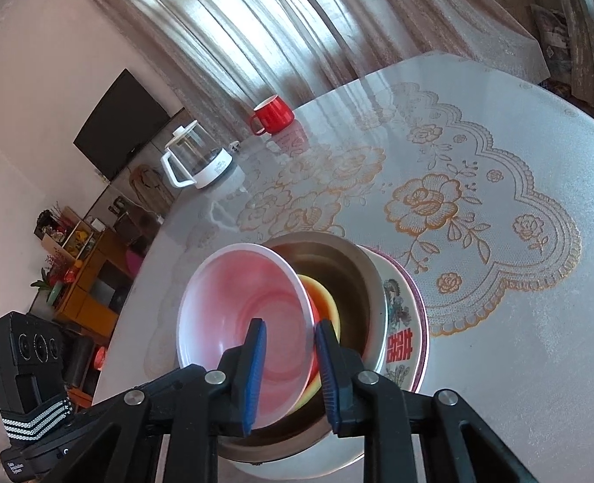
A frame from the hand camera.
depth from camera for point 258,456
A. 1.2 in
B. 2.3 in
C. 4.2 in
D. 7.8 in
C. 4.2 in
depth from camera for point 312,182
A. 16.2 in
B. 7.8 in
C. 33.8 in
A. 16.2 in
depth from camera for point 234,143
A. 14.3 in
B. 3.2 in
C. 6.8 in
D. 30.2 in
D. 30.2 in
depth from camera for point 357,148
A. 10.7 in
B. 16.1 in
B. 16.1 in
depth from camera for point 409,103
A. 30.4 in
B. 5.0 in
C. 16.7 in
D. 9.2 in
C. 16.7 in
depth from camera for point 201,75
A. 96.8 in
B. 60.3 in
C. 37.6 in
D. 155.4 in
B. 60.3 in
